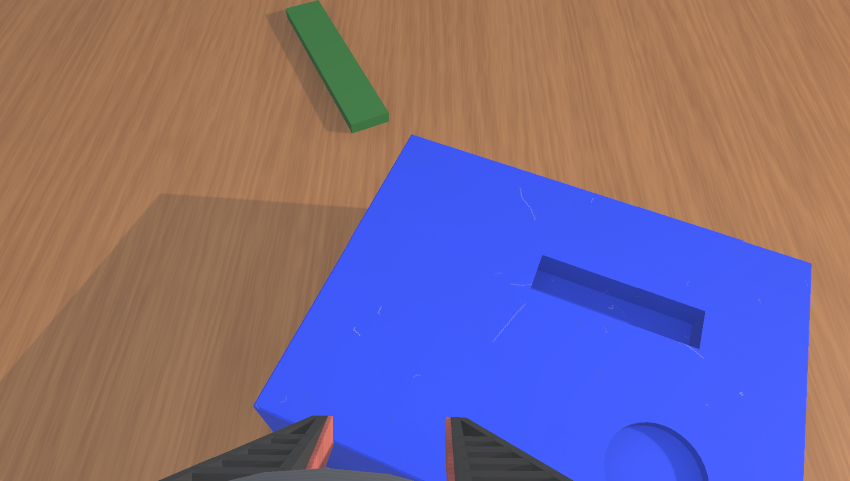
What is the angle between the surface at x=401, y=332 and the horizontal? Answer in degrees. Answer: 0 degrees
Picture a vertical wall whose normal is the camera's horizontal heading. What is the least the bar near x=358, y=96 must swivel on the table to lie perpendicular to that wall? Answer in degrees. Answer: 28 degrees
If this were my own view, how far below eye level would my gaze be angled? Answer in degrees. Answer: 57 degrees
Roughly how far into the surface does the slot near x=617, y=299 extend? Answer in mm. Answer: 10 millimetres
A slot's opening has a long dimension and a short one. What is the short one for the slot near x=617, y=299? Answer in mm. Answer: 14 millimetres
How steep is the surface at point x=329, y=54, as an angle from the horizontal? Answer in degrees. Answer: 0 degrees
